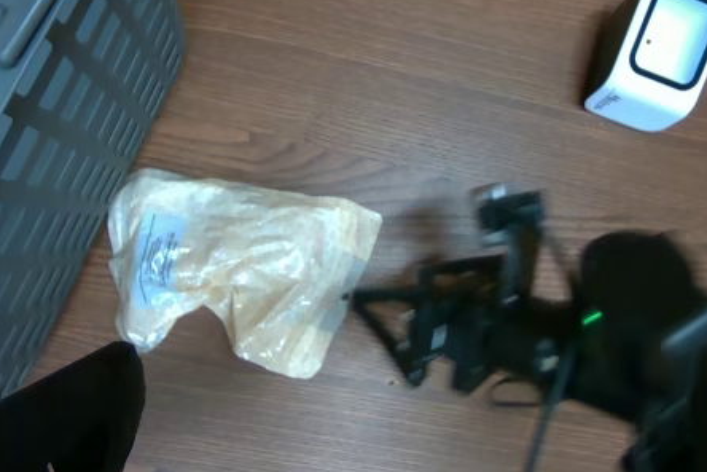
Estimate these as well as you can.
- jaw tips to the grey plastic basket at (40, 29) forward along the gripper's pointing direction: 0.127 meters
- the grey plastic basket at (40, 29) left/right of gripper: Left
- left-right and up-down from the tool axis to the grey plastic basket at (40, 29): Left 0.137 meters, then up 0.042 meters
